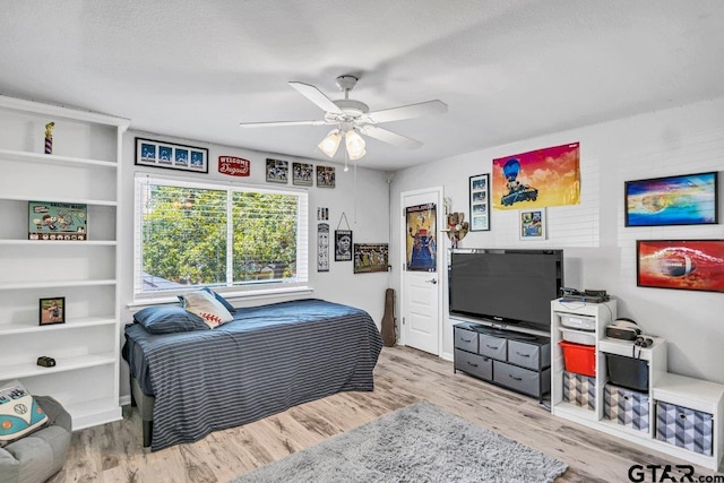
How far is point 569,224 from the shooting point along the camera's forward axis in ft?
11.3

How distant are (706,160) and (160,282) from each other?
4.59 metres

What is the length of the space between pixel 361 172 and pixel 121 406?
3.60 m

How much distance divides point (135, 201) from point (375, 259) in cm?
290

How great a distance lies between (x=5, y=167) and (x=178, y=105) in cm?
133

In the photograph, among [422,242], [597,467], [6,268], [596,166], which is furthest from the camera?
[422,242]

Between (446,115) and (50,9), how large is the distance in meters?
2.45

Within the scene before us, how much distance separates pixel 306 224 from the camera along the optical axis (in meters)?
4.52

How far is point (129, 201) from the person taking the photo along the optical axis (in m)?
3.36

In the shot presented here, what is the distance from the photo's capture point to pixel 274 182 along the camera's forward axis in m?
4.25

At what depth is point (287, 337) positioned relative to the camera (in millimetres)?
3135

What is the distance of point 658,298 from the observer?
2.90 m

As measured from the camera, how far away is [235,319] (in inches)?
131

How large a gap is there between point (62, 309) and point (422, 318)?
145 inches

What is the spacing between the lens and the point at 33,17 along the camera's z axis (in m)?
1.68

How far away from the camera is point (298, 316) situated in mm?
3428

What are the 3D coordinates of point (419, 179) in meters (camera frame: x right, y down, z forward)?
(0.75, -0.81, 4.89)

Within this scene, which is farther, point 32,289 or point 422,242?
point 422,242

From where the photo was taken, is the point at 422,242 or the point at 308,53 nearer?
the point at 308,53

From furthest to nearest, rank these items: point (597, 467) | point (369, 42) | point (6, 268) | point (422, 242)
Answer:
point (422, 242) → point (6, 268) → point (597, 467) → point (369, 42)

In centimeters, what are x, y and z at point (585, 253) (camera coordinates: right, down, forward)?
(199, 11, 333)

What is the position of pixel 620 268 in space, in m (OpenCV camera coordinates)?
(2.15, 0.23, 3.11)

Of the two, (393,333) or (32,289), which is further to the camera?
(393,333)
